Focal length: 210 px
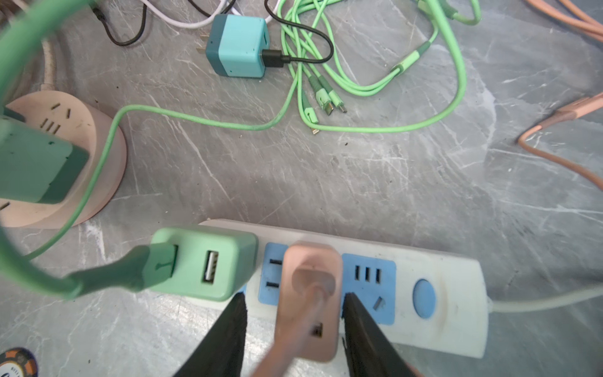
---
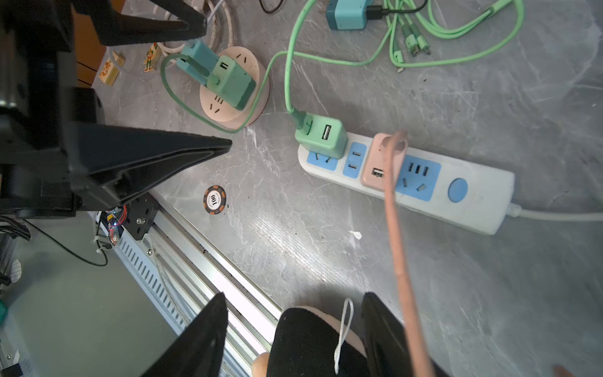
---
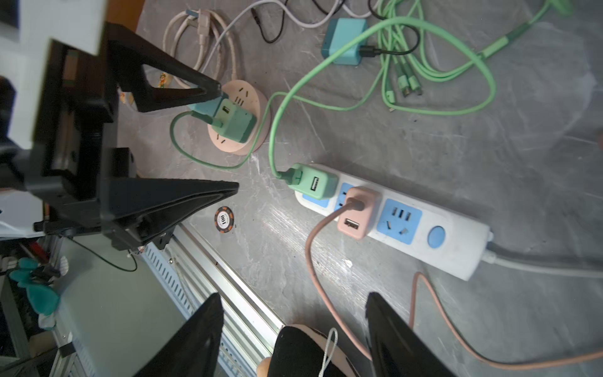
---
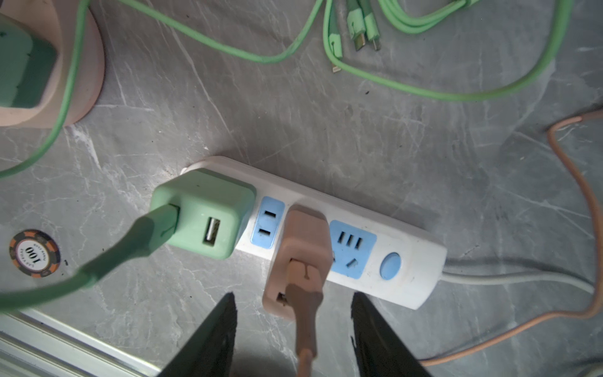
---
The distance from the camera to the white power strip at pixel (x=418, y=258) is 15 centimeters.
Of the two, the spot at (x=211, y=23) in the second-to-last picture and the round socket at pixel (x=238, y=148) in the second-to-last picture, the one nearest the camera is the round socket at pixel (x=238, y=148) in the second-to-last picture.
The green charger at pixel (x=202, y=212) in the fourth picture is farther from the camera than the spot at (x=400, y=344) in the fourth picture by 3 centimeters.
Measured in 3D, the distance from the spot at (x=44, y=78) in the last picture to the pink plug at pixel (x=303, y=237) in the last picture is 17 centimeters.
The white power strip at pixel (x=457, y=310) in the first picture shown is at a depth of 12 centimeters.
